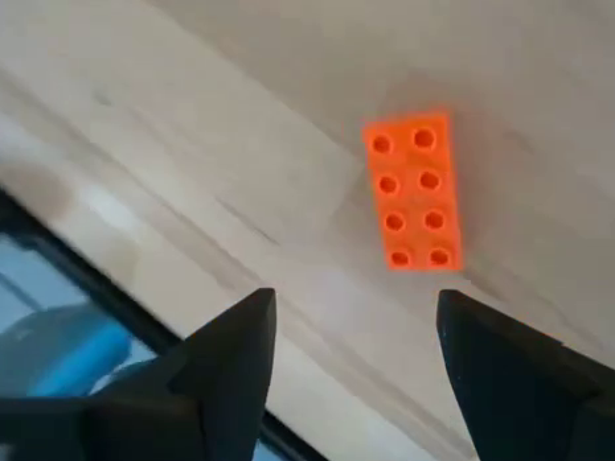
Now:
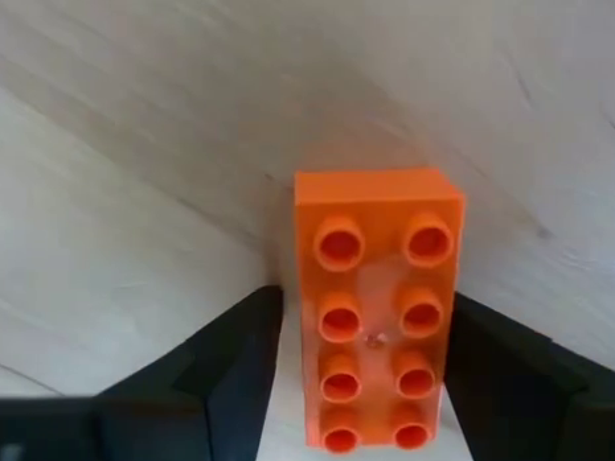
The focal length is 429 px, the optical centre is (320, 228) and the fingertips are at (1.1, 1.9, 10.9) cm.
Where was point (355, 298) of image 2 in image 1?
[393, 171]
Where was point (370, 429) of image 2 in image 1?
[415, 251]
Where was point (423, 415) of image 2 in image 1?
[444, 243]
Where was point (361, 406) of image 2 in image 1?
[407, 236]
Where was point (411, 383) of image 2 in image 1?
[432, 221]
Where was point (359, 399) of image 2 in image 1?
[404, 231]
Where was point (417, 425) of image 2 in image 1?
[441, 250]
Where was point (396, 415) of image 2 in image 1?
[427, 242]
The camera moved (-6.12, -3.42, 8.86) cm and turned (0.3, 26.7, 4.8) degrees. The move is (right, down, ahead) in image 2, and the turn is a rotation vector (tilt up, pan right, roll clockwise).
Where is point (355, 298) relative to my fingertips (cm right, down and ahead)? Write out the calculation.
Match in image 1: (393, 171)
Lens distortion: small
Corrected for the turn = (393, 171) rotated by (-0.3, -26.7, -4.8) degrees = (183, 174)
Disparity in x = 183 - 355 = -172 px
Pixels from centre = 183 - 320 = -137 px
Depth = (focal length * move right - pixels from centre * move ahead) / disparity = (429 * (-6.12) - (-137) * 8.86) / (-172) = (-2625.48 - (-1213.82)) / (-172) = -1411.66 / (-172) = 8.2 cm
Right of the camera = (x - centre x) * depth / focal length = (355 - 320) * 8.2 / 429 = 0.7 cm
Down from the camera = (y - centre y) * depth / focal length = (298 - 228) * 8.2 / 429 = 1.3 cm
Offset = (right, down, depth) - fingertips = (0.7, 1.3, 8.2) - (1.1, 1.9, 10.9) = (-0.4, -0.6, -2.7) cm
Between the fingers? maybe
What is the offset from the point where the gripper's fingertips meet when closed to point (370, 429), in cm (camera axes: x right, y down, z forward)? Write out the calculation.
Match in image 1: (415, 251)
Lens distortion: small
Corrected for the turn = (415, 251) rotated by (-0.3, -26.7, -4.8) degrees = (213, 254)
Disparity in y = 254 - 429 = -175 px
Pixels from centre = 254 - 228 = 26 px
Depth = (focal length * move down - pixels from centre * move ahead) / disparity = (429 * (-3.42) - 26 * 8.86) / (-175) = (-1467.18 - 230.36) / (-175) = -1697.54 / (-175) = 9.7 cm
Right of the camera = (x - centre x) * depth / focal length = (370 - 320) * 9.7 / 429 = 1.1 cm
Down from the camera = (y - centre y) * depth / focal length = (429 - 228) * 9.7 / 429 = 4.5 cm
Offset = (right, down, depth) - fingertips = (1.1, 4.5, 9.7) - (1.1, 1.9, 10.9) = (0.0, 2.6, -1.2) cm
Between the fingers? no
